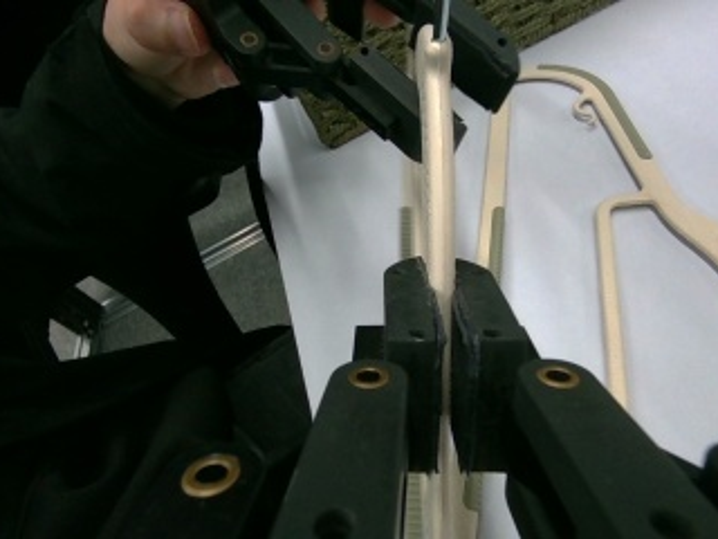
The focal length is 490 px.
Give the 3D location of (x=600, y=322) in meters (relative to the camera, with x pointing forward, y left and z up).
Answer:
(0.199, -0.102, -0.022)

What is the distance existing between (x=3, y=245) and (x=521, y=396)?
0.332 m

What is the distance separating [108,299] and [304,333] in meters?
1.712

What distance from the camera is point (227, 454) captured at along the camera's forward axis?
60mm

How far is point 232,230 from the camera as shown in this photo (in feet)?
5.252

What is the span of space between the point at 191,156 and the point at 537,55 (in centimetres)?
24.3

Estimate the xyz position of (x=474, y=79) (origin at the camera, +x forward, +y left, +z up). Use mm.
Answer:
(161, -39, 64)

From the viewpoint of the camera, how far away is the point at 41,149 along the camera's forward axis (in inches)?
10.48

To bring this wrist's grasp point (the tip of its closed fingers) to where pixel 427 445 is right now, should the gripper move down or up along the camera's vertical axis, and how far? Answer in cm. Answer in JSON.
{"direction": "down", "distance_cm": 2.3}

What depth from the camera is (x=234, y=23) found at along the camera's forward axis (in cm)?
15.1

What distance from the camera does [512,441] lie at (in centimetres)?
7.6

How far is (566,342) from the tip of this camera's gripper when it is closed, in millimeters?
116

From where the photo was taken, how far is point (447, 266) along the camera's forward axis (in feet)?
0.342

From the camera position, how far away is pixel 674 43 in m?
0.288

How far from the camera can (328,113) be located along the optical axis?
13.75 inches

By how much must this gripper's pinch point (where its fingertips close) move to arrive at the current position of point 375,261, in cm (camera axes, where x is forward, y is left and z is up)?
(16.6, 0.6, 1.1)

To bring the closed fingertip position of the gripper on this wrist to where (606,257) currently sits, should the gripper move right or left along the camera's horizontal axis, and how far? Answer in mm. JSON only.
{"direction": "right", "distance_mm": 97}

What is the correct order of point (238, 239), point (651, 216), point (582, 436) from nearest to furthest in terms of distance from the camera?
point (582, 436) < point (651, 216) < point (238, 239)

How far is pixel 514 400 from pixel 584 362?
13.9cm

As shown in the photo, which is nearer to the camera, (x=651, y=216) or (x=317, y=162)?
(x=651, y=216)

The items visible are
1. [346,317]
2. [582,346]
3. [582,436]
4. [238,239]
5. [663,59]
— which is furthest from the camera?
[238,239]

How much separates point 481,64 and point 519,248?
0.364ft

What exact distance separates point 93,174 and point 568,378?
27.6cm

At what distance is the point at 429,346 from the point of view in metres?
0.081

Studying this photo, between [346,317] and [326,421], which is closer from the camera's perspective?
[326,421]

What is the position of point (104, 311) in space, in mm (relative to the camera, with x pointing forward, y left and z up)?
(1729, 869, -143)

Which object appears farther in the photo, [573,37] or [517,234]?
[573,37]
